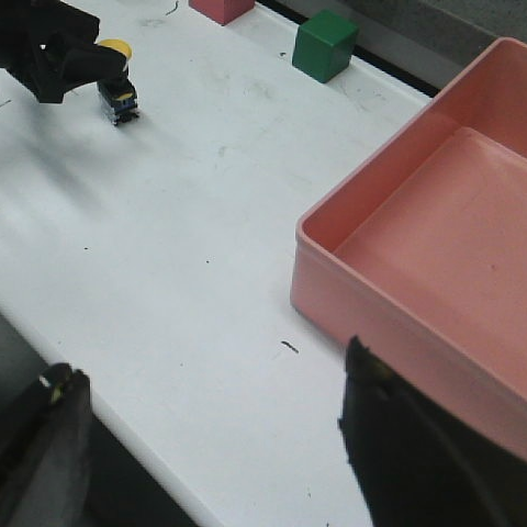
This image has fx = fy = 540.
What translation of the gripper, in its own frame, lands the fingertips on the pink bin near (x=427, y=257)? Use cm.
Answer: Move 19.1 cm to the right, 10.1 cm down and 34.6 cm forward.
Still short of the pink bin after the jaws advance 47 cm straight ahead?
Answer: no
